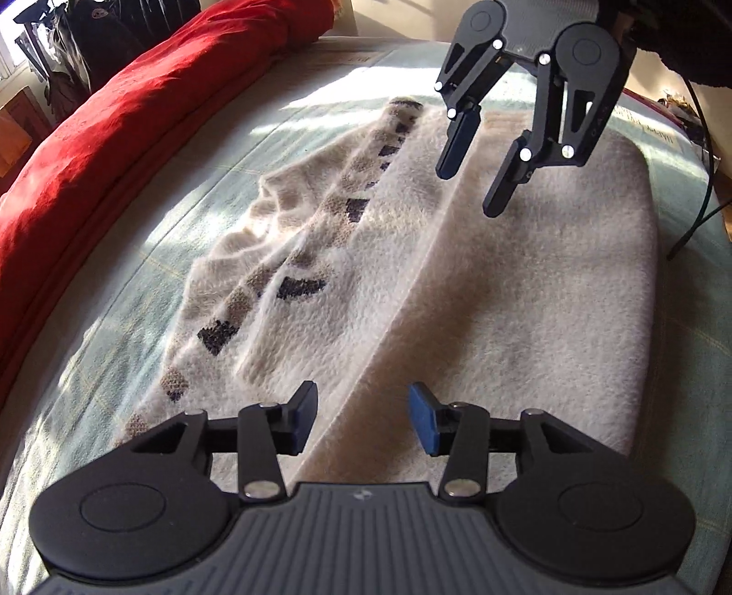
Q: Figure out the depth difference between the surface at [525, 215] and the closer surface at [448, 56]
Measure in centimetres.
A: 5 centimeters
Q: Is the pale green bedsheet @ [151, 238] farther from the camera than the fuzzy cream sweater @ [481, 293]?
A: yep
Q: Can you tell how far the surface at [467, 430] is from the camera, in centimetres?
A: 8 centimeters
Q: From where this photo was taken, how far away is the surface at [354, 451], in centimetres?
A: 19 centimeters
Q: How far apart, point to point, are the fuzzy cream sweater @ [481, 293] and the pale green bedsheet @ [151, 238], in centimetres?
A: 39 centimeters
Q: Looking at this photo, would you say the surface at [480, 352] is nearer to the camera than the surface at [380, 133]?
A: yep
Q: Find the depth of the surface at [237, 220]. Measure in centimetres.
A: 36 centimeters
